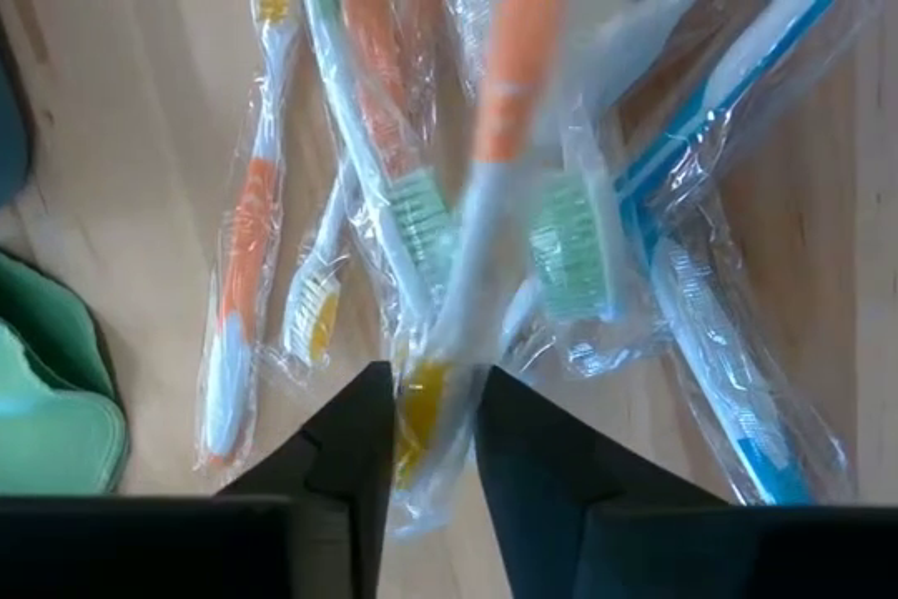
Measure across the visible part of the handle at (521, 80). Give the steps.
Real size ≈ 1.0 cm
Endpoints: (486, 74), (543, 85)
Size in pixels = √((543 − 486)² + (85 − 74)²) = 58 px
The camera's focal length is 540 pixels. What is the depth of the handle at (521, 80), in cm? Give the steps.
Depth = focal length × real size / size in pixels = 540 × 1.0 / 58 = 9.3 cm
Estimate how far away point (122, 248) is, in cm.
19.8
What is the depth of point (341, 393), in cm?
8.9
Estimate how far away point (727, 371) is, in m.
0.122
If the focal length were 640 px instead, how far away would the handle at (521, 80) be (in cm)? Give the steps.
Depth = focal length × real size / size in pixels = 640 × 1.0 / 58 = 11.0 cm
